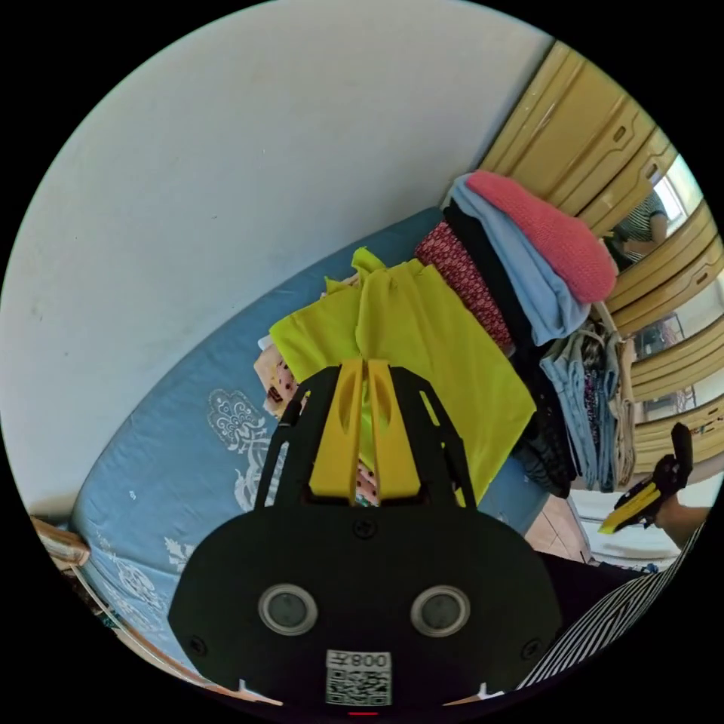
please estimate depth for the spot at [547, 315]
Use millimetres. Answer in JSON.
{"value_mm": 314}
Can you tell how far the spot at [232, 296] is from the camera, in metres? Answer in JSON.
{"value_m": 0.391}
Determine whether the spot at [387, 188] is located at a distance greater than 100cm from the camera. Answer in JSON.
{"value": false}
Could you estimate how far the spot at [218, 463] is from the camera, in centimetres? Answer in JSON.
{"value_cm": 35.6}
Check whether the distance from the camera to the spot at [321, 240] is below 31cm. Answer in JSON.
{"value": false}
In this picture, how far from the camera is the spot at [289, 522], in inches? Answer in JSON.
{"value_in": 1.9}
